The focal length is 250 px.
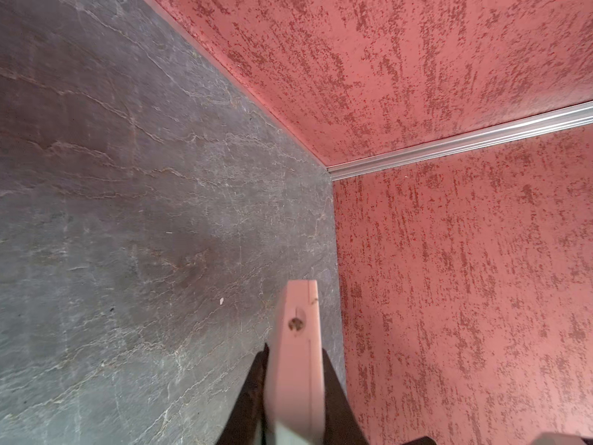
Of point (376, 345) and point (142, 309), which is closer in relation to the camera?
point (142, 309)

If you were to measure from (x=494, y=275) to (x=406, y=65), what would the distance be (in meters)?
0.493

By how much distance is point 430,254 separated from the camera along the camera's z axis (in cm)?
65.8

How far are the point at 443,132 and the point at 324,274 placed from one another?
43.3cm

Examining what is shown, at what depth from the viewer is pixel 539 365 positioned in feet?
1.783

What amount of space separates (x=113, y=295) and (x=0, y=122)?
12.4 cm

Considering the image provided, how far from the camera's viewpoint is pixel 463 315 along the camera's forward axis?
61.1 centimetres

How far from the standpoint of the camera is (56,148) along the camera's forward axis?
0.550 ft

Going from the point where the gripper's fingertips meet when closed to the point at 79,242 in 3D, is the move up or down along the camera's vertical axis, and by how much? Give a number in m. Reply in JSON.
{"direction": "up", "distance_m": 0.037}

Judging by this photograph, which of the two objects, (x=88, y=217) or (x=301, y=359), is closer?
(x=301, y=359)

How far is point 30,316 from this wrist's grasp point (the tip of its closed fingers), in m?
0.168

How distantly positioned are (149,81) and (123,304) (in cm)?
19.3

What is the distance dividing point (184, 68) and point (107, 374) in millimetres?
286

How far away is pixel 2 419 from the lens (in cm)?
13.4

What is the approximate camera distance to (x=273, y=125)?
45.3cm

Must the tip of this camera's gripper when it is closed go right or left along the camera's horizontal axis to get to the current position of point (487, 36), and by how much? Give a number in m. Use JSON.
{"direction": "right", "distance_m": 0.263}

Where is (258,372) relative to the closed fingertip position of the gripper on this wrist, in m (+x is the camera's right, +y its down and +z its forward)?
(-0.009, -0.005, -0.013)

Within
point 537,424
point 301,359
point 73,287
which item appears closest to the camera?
point 301,359

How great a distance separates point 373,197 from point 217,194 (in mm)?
541

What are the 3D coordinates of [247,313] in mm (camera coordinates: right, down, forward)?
(-65, 112, 329)

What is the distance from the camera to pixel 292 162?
1.651ft

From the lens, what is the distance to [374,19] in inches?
12.29

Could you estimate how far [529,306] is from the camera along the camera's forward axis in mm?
562

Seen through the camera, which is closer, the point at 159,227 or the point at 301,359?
the point at 301,359

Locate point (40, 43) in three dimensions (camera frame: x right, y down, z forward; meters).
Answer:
(-0.176, -0.116, 0.167)

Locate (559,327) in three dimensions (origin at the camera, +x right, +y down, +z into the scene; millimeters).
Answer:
(548, 204, 537)

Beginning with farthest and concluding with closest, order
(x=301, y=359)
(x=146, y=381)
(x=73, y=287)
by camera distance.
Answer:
(x=146, y=381), (x=73, y=287), (x=301, y=359)
